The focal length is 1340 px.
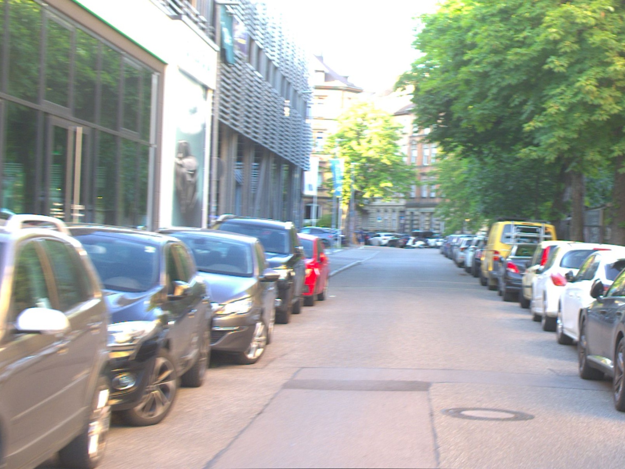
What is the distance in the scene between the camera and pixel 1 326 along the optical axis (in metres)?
6.44

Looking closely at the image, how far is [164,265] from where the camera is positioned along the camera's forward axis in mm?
11422

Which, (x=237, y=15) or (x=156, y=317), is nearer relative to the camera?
(x=156, y=317)

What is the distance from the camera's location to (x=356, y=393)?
42.7 feet

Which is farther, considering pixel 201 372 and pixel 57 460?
pixel 201 372

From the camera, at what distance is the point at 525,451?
967 centimetres

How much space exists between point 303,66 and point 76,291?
49497 mm

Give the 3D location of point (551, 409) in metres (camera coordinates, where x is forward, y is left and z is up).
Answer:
(12.23, -2.19, -1.59)

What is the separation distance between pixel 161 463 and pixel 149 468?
30 centimetres

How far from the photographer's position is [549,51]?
1264 inches

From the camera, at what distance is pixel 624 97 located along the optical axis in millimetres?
32033

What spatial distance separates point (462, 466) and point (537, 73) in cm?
2583

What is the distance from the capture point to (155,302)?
10534 mm

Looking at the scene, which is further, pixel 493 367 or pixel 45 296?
pixel 493 367

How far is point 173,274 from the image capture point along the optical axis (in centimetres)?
1123

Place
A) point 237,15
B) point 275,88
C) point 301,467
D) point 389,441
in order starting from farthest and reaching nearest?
point 275,88 → point 237,15 → point 389,441 → point 301,467

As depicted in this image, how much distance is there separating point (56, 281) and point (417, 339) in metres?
12.8

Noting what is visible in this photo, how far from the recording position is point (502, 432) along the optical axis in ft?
34.7

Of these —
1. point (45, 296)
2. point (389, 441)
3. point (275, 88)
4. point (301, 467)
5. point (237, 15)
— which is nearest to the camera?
point (45, 296)

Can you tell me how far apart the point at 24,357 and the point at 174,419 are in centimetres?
395

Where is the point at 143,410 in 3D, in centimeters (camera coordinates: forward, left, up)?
(1009, 127, -131)

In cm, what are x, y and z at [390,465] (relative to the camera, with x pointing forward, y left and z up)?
(905, -53, -155)

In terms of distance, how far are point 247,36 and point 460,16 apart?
6442 millimetres
